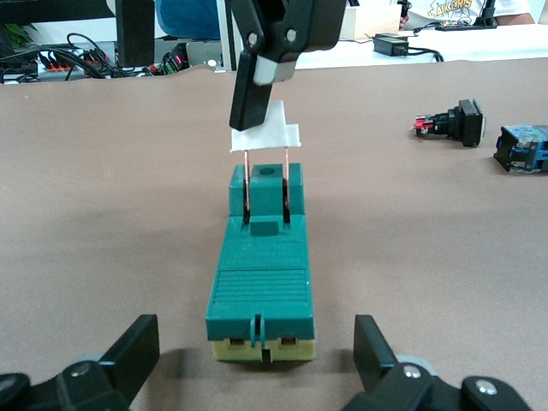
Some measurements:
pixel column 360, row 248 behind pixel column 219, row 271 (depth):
2.2 inches.
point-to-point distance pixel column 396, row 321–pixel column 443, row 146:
9.2 inches.
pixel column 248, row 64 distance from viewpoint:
6.6 inches.
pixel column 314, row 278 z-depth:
7.3 inches.
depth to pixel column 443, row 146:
13.0 inches.
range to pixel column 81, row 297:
7.1 inches.
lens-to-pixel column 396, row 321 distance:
6.3 inches.
